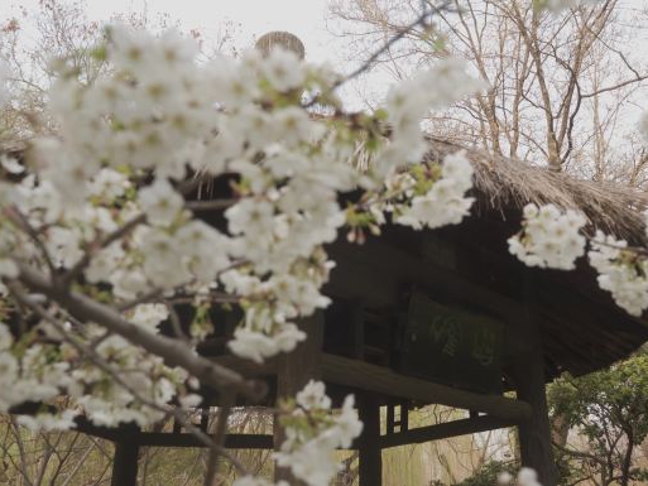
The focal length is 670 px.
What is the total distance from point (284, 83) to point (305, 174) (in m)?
0.15

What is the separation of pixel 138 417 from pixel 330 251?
1625 mm

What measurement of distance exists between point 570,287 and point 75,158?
377cm

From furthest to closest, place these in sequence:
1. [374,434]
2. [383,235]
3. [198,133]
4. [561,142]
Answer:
1. [561,142]
2. [374,434]
3. [383,235]
4. [198,133]

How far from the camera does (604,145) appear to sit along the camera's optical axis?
1039cm

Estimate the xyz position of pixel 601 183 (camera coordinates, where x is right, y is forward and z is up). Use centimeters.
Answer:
(151, 360, 32)

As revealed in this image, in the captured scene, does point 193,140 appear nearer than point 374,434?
Yes

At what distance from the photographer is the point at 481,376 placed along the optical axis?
154 inches

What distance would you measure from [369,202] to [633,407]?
18.8 feet

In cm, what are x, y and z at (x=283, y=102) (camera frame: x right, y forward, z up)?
(-6, 107, 22)

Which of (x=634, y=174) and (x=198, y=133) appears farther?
(x=634, y=174)

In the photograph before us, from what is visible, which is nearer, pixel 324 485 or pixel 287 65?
pixel 287 65

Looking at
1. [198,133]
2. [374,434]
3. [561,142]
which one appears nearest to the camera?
[198,133]

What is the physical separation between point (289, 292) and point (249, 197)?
293 mm

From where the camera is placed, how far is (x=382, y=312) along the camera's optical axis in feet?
12.0

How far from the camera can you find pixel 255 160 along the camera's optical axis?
244 centimetres

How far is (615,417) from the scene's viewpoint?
6.41 metres

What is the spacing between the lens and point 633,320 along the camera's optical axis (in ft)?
13.7

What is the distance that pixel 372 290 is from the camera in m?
3.34

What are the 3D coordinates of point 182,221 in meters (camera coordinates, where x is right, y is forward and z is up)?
(-0.23, 1.07, 0.03)

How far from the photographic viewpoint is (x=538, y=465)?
3.88 meters

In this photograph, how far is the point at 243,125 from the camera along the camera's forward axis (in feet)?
3.38

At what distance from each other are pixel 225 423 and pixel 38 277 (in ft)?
1.40
